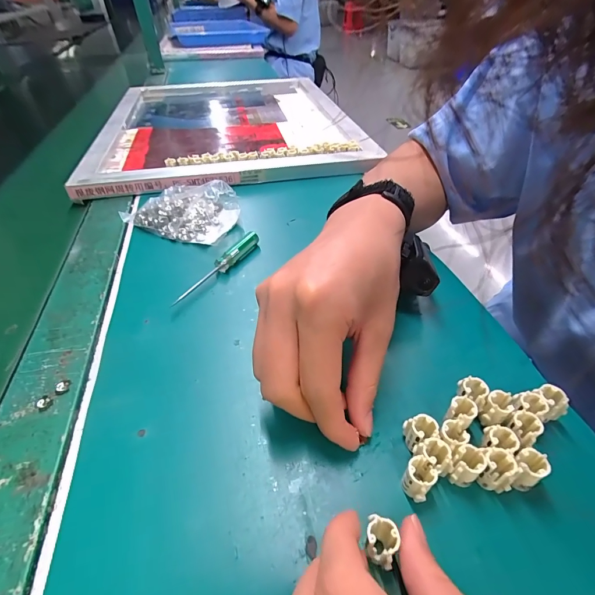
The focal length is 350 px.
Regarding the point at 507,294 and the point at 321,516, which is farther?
the point at 507,294

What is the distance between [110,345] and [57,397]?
4.9 cm

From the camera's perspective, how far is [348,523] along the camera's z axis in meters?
0.149

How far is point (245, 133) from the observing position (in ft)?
1.958

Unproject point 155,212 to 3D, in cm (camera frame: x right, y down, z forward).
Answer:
(-15.4, -9.3, 37.6)

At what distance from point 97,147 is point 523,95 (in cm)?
50.9

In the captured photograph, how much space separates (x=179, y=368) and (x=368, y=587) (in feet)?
0.586

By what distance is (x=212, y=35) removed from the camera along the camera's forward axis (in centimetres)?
109.0

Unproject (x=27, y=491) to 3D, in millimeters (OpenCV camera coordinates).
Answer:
(-146, 105, 187)

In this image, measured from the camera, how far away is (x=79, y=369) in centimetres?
24.4

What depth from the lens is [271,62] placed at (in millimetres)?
1393

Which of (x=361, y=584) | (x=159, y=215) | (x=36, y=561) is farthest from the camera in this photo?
(x=159, y=215)

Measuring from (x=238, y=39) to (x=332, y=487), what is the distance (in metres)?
1.309

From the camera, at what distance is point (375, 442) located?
0.681 ft

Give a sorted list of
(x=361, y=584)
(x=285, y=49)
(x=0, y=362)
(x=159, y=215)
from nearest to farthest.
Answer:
(x=361, y=584) < (x=0, y=362) < (x=159, y=215) < (x=285, y=49)

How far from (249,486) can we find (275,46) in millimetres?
1640

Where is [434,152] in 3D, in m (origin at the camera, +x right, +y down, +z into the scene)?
(0.136, -0.144, 0.343)

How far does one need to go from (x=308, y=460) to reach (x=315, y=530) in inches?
1.37

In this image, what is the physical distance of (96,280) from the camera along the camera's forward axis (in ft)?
1.036

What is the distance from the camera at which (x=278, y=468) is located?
19.6 cm

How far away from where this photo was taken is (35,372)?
24.4 cm

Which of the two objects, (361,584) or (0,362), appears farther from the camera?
(0,362)
